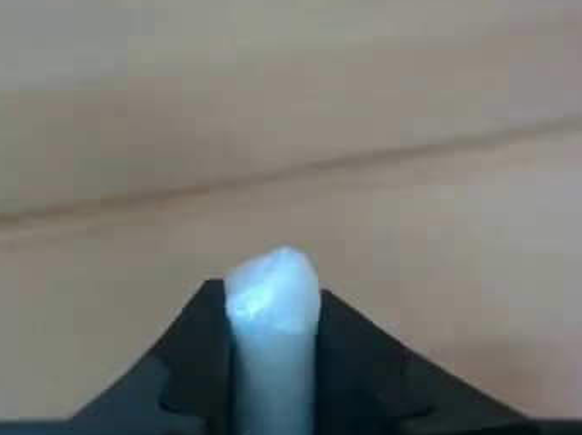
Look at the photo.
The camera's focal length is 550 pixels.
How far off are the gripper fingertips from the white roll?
24 mm
